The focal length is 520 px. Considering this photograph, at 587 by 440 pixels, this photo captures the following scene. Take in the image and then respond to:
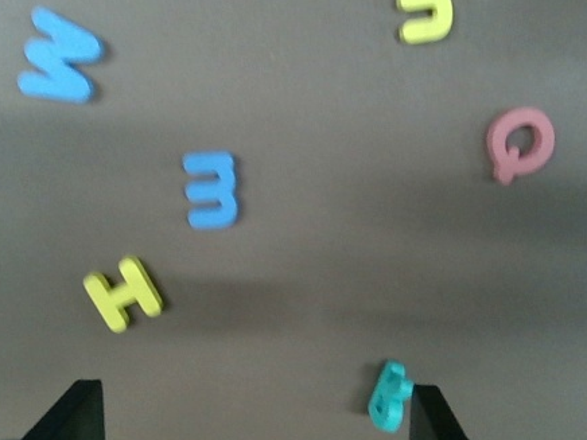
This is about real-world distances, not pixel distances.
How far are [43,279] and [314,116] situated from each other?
0.161 m

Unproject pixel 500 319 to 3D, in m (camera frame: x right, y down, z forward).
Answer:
(0.115, 0.055, 0.290)

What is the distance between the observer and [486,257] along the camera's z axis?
280 mm

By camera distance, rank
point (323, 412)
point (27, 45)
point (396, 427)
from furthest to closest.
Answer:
point (323, 412) > point (396, 427) > point (27, 45)

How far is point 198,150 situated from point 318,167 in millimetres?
60

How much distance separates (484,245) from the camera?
278mm

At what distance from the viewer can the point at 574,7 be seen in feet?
0.825

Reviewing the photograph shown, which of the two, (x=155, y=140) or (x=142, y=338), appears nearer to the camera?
(x=155, y=140)

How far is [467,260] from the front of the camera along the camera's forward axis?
0.280 metres

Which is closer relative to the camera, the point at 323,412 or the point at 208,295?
the point at 208,295

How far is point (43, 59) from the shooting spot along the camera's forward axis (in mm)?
236

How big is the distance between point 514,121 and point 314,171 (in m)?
0.102

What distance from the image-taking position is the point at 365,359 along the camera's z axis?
291 mm

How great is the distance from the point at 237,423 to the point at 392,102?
0.636 feet

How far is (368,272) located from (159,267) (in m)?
0.109

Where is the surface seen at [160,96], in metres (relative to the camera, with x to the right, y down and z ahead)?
(-0.064, -0.059, 0.249)

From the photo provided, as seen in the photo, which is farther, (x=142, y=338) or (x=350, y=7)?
(x=142, y=338)

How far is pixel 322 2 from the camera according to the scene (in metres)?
0.243

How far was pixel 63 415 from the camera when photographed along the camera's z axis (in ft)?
0.416

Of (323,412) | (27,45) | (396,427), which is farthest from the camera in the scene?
(323,412)

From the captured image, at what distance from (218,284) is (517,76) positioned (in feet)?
0.605

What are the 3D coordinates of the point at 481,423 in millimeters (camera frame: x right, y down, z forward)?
(110, 119, 306)

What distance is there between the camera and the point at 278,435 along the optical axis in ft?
0.979
